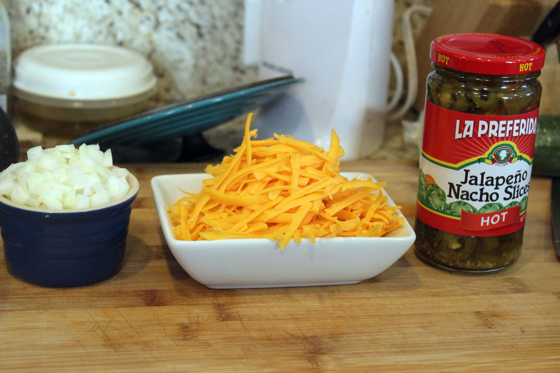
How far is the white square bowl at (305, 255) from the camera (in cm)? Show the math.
Edges: (150, 182), (414, 242)
Actual size: about 16.1 cm
Size in pixels = sqrt((414 - 150)^2 + (242 - 182)^2) = 271 px
Focal length: about 1200 px
Distance from the camera = focal length * actual size / size in pixels = 1200 * 16.1 / 271 = 71.3 cm
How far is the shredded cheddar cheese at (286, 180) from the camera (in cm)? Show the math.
Edges: (171, 207), (403, 224)
Actual size: about 14.2 cm
Size in pixels = sqrt((403 - 171)^2 + (224 - 207)^2) = 233 px
Distance from the camera = focal length * actual size / size in pixels = 1200 * 14.2 / 233 = 73.1 cm
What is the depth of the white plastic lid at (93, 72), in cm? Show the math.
Edges: (14, 78), (156, 78)
Actual size: about 11.2 cm
Size in pixels = 156 - 14 = 142 px
Distance from the camera = focal length * actual size / size in pixels = 1200 * 11.2 / 142 = 94.6 cm
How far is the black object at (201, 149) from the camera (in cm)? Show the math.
Edges: (181, 153), (225, 152)
Actual size: about 3.5 cm
Size in pixels = sqrt((225 - 181)^2 + (153 - 152)^2) = 44 px
Distance from the camera = focal length * actual size / size in pixels = 1200 * 3.5 / 44 = 95.5 cm
